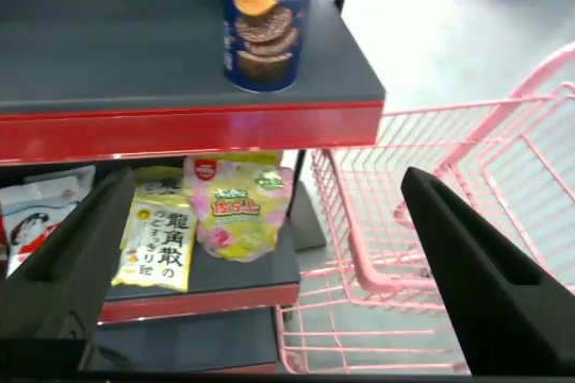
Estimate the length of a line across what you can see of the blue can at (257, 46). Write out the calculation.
True size ~ 5.8 cm
Opposite edges: (225, 46), (300, 46)
Apparent size = 300 - 225 = 75 px
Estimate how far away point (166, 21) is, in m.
0.362
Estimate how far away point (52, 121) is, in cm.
27.1
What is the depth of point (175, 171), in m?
0.752
